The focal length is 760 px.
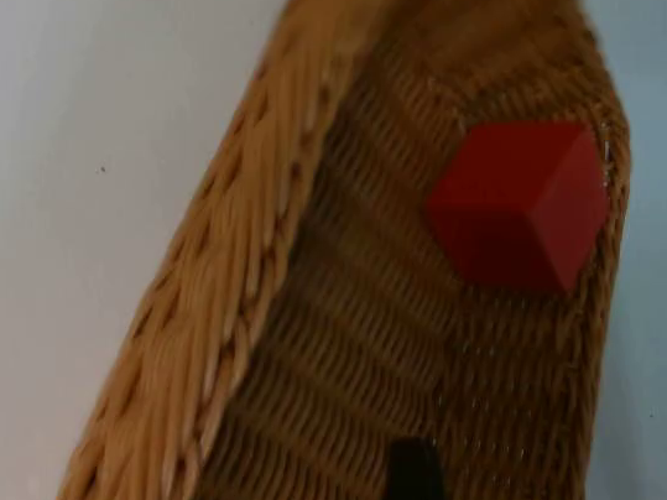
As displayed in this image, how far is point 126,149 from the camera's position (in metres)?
0.21

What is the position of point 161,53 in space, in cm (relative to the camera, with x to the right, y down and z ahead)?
(-5.0, -5.7, 22.5)

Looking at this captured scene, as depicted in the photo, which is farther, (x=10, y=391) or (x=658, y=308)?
(x=658, y=308)

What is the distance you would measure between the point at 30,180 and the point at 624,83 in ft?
1.42

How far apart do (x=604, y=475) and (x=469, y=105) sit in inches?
10.28

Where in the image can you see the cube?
(520, 203)

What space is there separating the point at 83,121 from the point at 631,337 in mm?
407

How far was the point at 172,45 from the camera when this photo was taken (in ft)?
0.75

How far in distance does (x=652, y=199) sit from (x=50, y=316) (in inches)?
18.28

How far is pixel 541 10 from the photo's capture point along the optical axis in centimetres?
29.0

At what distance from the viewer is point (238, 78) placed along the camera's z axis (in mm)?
245

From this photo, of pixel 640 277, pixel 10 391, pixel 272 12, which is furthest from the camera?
pixel 640 277

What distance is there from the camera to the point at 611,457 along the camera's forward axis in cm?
46.6

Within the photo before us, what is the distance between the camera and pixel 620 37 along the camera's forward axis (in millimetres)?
519

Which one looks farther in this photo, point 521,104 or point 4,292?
point 521,104

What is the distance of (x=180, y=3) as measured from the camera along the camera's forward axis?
23.1 cm

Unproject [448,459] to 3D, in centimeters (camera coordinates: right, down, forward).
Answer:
(4.6, 8.3, 30.0)

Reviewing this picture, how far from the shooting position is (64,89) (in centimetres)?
20.2
